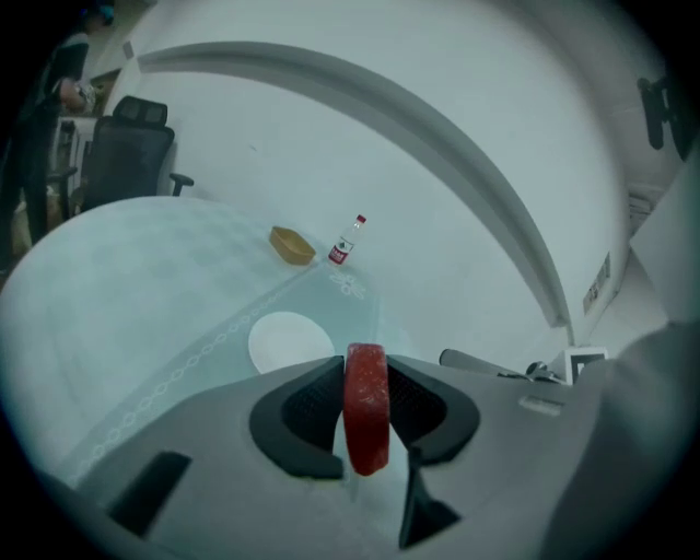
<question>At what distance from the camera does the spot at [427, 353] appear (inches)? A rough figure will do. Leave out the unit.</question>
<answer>40</answer>
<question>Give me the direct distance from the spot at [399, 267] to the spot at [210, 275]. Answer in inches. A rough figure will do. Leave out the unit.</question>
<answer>30</answer>
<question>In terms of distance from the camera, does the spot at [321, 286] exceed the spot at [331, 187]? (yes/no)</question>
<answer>no</answer>
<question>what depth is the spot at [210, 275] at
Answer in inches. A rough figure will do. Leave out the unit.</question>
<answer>11</answer>
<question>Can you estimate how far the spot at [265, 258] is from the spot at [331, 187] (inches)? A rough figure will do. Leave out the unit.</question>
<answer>19</answer>
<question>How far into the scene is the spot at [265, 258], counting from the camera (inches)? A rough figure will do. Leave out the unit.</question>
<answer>17</answer>
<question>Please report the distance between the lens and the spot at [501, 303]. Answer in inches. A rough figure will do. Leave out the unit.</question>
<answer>34</answer>
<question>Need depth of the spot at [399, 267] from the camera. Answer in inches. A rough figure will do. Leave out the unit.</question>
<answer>32</answer>
